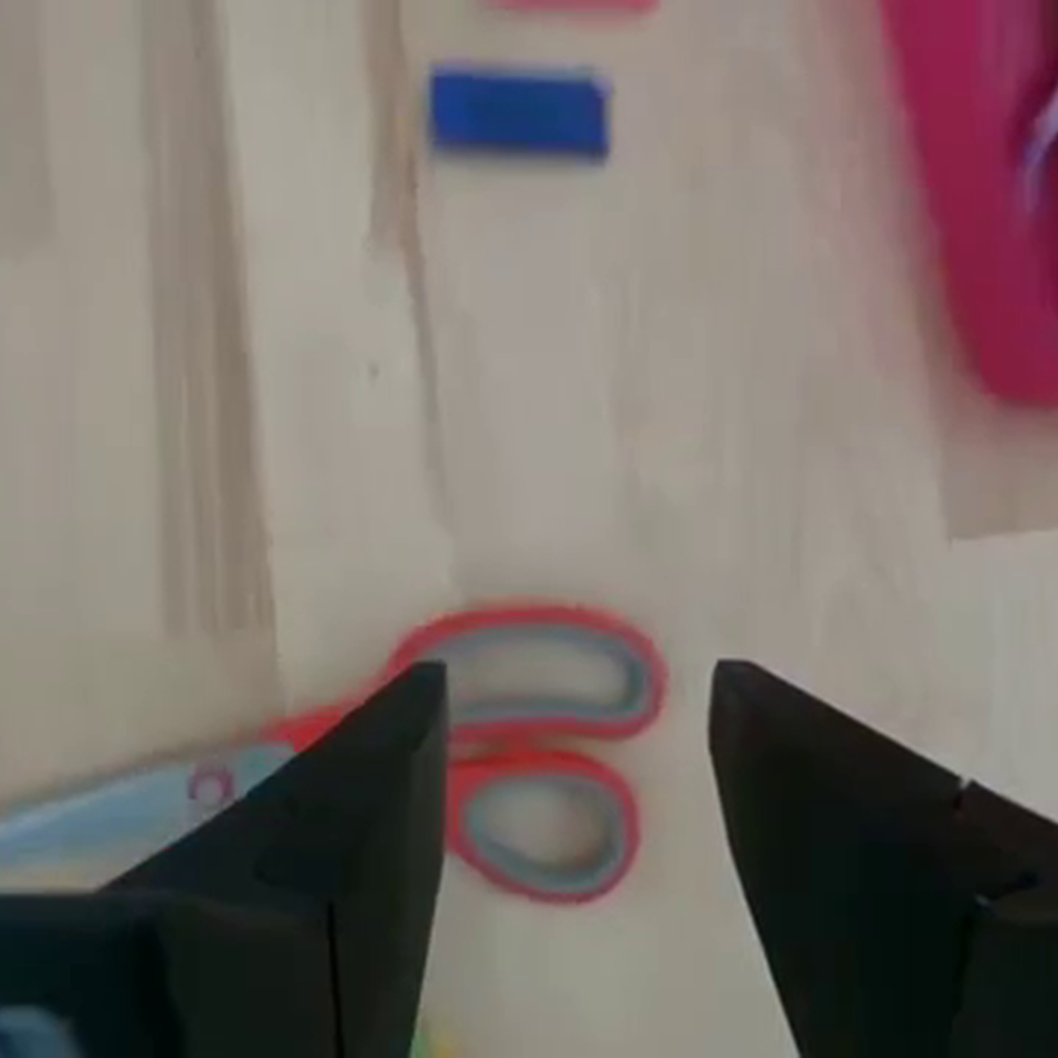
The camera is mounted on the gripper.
Which side of the photo is the red scissors on, left or right?
Answer:
left
From the camera's view, which of the two is not the leftmost: the blue eraser or the red scissors?
Answer:
the blue eraser
If the picture were flipped upside down, would the red scissors be below the blue eraser?
Answer:
no
If a horizontal line swept down the image from its top edge, which would it touch first, the red scissors or the blue eraser?
Answer:
the blue eraser
